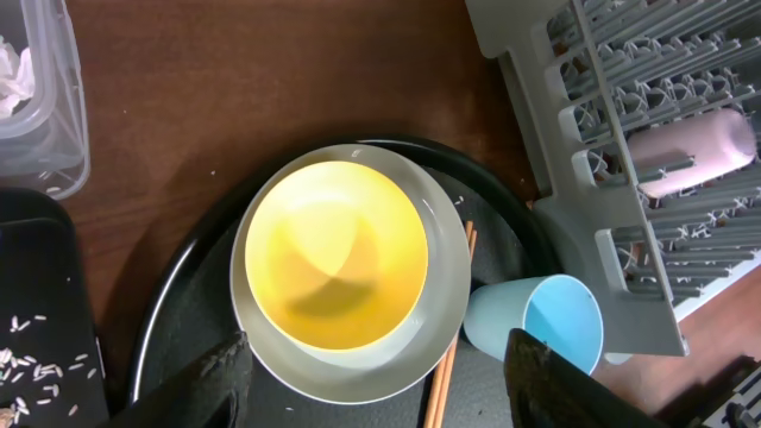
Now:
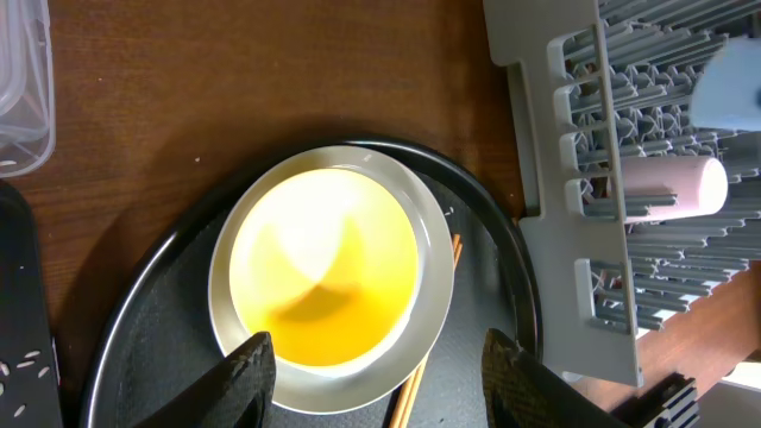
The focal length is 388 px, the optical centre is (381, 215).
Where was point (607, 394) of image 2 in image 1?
[665, 380]
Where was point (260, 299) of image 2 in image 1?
[280, 293]
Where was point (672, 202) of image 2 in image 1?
[690, 164]
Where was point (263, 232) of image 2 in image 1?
[278, 232]
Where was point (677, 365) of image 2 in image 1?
[743, 347]
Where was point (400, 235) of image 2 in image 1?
[406, 221]
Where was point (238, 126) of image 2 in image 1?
[247, 140]
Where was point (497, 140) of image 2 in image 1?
[499, 129]
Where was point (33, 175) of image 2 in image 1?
[74, 198]
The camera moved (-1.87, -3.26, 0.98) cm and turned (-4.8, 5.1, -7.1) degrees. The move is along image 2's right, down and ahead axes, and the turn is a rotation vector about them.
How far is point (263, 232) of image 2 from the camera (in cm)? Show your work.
Same point in image 1: (278, 232)
Lens distortion: small
Corrected for the turn = (278, 232) rotated by (4.8, -5.1, 7.1) degrees = (241, 184)
Disparity in y = 184 - 232 = -48 px
Pixels from centre = 184 - 215 = -31 px
Depth = (focal length * move down - pixels from centre * move ahead) / disparity = (388 * (-3.26) - (-31) * 0.98) / (-48) = (-1264.88 - (-30.38)) / (-48) = -1234.5 / (-48) = 25.7 cm
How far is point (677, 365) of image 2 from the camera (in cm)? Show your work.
Same point in image 1: (743, 347)
Lens distortion: small
Corrected for the turn = (743, 347) rotated by (4.8, -5.1, 7.1) degrees = (660, 341)
Disparity in y = 341 - 365 = -24 px
Pixels from centre = 341 - 215 = 126 px
Depth = (focal length * move down - pixels from centre * move ahead) / disparity = (388 * (-3.26) - 126 * 0.98) / (-24) = (-1264.88 - 123.48) / (-24) = -1388.36 / (-24) = 57.8 cm
